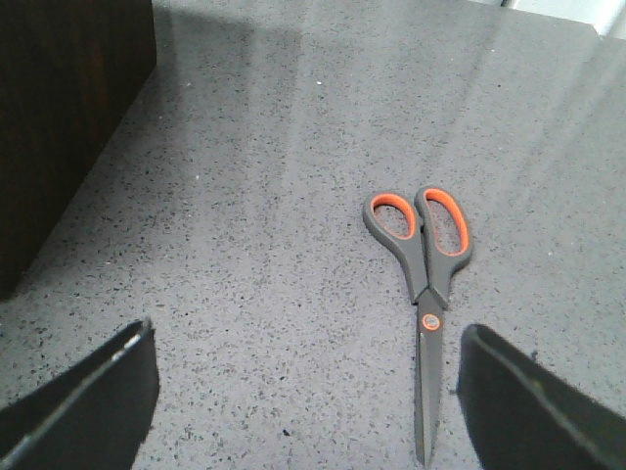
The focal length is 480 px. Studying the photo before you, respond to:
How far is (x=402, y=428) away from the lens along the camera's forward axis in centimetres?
25.6

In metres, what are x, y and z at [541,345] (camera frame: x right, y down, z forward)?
(0.141, 0.076, 0.303)

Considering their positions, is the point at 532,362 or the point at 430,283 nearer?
the point at 532,362

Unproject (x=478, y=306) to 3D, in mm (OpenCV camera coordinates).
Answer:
(106, 54, 314)

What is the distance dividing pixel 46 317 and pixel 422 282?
22.1 cm

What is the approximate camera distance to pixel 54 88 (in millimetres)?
269

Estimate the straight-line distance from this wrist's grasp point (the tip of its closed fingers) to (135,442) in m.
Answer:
0.044

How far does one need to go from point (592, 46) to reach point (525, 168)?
0.293m

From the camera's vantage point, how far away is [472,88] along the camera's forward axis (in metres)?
0.490

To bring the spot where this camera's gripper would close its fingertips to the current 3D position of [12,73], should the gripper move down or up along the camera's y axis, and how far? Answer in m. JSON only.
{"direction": "up", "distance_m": 0.104}

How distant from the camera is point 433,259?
1.053 ft

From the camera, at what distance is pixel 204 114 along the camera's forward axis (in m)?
0.398

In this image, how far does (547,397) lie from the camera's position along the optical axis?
0.262ft

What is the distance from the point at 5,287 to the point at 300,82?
0.967 feet

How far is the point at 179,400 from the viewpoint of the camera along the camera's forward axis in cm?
24.5

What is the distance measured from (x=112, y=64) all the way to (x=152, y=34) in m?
0.083

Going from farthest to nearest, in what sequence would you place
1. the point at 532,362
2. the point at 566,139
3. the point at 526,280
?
the point at 566,139 > the point at 526,280 > the point at 532,362

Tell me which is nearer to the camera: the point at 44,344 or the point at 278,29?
the point at 44,344

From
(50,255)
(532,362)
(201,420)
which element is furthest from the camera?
(50,255)

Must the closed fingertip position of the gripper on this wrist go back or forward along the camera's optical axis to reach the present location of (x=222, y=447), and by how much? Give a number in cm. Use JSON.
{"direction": "forward", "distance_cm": 11.9}

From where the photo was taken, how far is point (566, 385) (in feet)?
0.277

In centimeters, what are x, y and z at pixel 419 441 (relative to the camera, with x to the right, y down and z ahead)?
(5.3, 11.2, 25.0)

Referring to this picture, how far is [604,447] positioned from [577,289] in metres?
0.308

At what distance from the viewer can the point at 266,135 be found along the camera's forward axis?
39.3 centimetres

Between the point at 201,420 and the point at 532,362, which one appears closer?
the point at 532,362

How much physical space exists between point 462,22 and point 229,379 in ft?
1.687

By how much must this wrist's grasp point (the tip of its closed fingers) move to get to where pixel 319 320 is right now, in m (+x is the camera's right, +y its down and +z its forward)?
(0.001, 0.026, 0.172)
